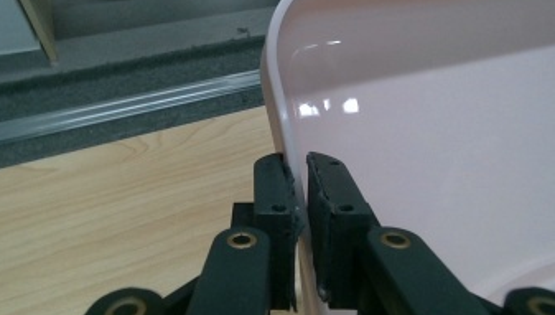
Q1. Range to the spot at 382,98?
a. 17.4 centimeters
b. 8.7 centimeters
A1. a. 17.4 centimeters

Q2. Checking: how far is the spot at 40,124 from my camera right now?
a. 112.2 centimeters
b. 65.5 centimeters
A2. a. 112.2 centimeters

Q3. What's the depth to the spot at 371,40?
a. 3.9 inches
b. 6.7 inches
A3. b. 6.7 inches

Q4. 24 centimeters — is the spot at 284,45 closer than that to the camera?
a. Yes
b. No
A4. a. Yes

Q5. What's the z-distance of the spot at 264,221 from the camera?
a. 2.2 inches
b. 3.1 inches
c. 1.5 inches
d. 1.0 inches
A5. b. 3.1 inches

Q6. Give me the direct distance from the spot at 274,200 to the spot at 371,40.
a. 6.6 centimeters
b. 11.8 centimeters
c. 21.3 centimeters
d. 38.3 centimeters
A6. b. 11.8 centimeters

